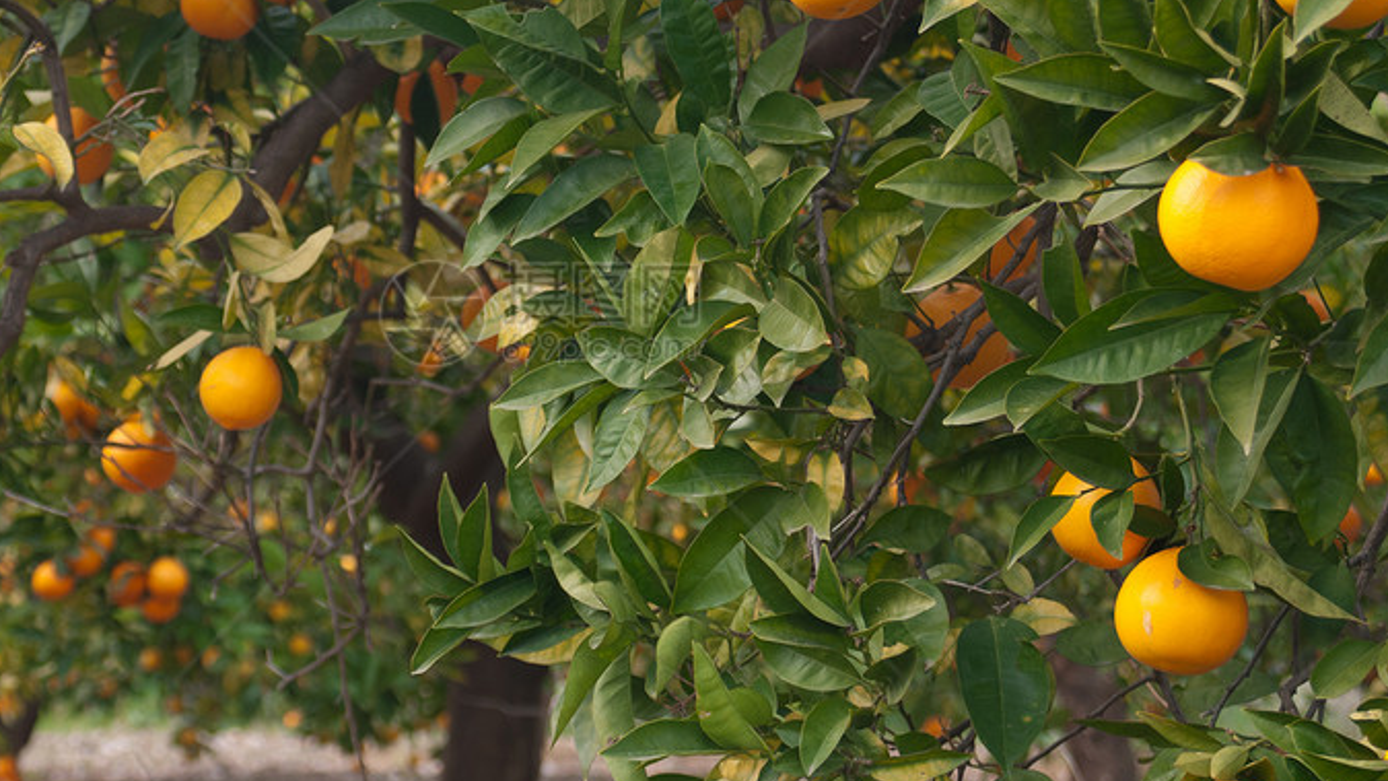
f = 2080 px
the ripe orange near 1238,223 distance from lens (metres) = 0.939
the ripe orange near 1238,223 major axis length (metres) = 0.071
